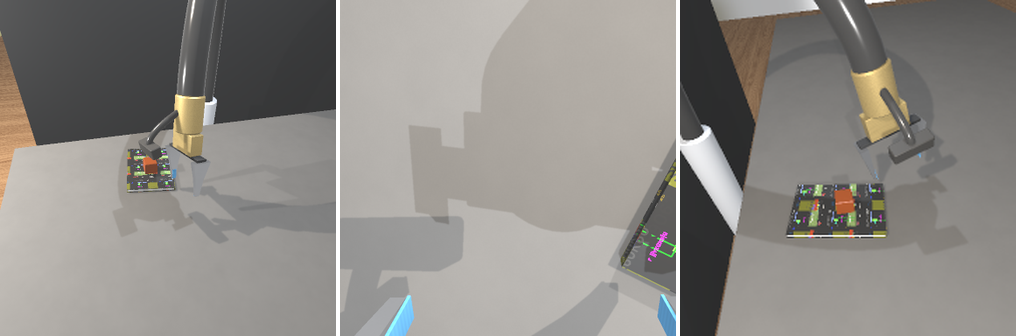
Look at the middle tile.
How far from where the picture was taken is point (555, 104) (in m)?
0.138

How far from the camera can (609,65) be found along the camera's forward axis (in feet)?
0.420

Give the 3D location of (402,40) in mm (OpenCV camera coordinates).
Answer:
(-53, -64, 156)

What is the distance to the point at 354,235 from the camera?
0.189 meters

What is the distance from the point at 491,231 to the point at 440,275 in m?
0.043

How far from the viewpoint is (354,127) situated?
174mm

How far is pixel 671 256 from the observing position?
0.126 meters

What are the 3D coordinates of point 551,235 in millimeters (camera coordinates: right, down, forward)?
(22, 34, 151)

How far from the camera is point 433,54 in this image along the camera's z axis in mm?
152

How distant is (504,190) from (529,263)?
1.59 inches

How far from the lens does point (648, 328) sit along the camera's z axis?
0.472 feet

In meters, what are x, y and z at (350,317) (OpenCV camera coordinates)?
(-0.099, 0.095, 0.202)

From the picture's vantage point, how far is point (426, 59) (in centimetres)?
15.4

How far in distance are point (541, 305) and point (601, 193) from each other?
6.9 centimetres

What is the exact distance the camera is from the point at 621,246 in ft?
0.462
